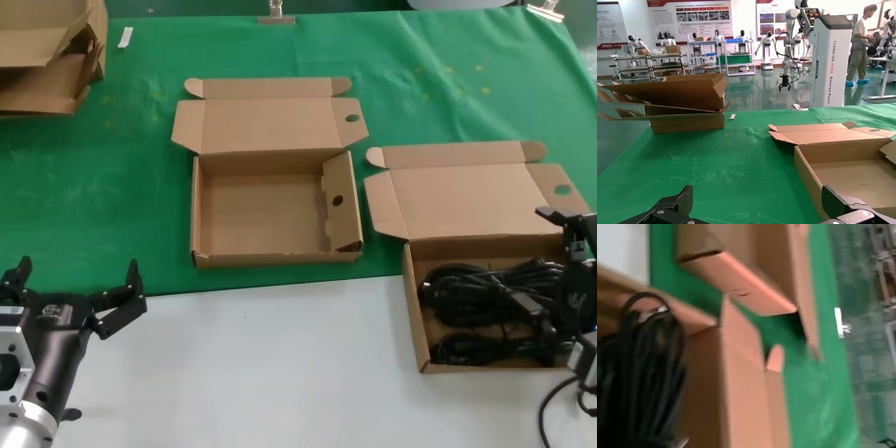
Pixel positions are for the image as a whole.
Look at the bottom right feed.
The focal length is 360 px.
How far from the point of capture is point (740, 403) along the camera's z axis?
1.152ft

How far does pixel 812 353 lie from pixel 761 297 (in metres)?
0.254

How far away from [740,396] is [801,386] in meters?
0.271

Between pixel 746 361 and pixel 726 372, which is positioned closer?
pixel 726 372

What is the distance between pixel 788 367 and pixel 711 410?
281 millimetres

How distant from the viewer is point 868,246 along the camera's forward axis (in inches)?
181.93

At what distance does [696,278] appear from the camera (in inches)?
16.06

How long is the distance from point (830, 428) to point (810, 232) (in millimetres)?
489

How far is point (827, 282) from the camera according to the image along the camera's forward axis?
36.43 inches

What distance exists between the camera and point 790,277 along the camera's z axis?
0.534 meters

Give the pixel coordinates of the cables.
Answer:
[621, 416]

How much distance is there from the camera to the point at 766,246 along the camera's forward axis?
0.571 m

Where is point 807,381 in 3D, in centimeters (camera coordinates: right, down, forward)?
(11.1, 8.2, 63.6)

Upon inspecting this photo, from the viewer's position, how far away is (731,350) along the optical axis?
1.156 ft

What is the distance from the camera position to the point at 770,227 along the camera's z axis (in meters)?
0.576

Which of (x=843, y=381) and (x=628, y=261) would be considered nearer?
(x=628, y=261)

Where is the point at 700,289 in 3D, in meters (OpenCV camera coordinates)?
(-0.052, -0.054, 0.412)
